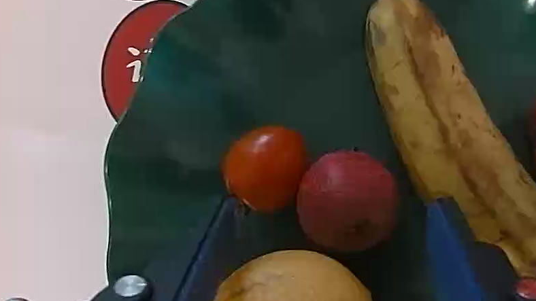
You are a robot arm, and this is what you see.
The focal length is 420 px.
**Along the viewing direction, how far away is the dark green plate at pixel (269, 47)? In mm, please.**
157

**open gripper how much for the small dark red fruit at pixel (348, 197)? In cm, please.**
3.2

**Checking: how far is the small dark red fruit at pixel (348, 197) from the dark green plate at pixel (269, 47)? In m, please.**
0.066

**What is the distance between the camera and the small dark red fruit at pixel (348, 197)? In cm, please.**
12.4

